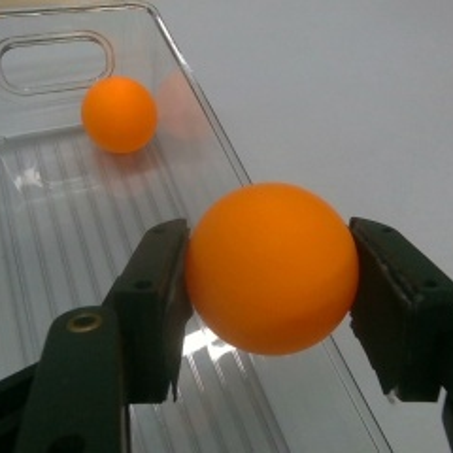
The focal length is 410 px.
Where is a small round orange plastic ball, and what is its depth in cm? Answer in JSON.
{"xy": [117, 106], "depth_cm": 20.7}
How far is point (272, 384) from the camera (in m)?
0.19
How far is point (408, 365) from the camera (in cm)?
7.1
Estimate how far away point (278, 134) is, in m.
0.27
